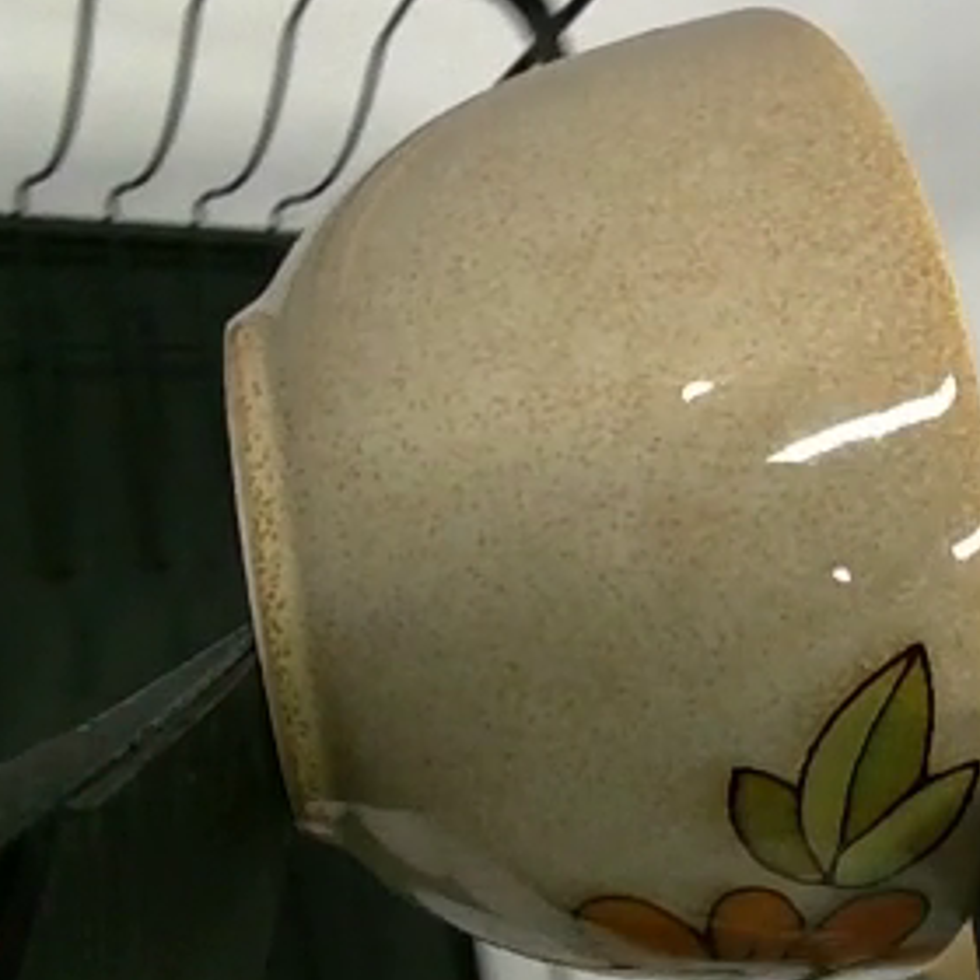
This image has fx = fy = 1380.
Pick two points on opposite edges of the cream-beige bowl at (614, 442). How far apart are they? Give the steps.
Actual span ≈ 8.4 cm
Edges: (552, 66), (688, 973)
Span in the image = √((688 - 552)² + (973 - 66)²) = 917 px
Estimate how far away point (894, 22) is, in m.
0.79
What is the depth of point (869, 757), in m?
0.11
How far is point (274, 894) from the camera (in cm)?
13.3
